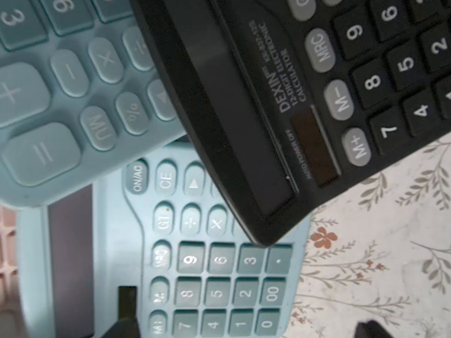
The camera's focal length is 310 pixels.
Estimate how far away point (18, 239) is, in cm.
13.9
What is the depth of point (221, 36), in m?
0.12
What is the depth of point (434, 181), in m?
0.18
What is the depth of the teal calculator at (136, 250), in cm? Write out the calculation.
Physical size ~ 14.8 cm
Edges: (18, 265), (308, 230)
Apparent size = sqrt((308 - 18)**2 + (265 - 230)**2) = 292 px
Distance = focal length * physical size / apparent size = 310 * 14.8 / 292 = 15.7 cm
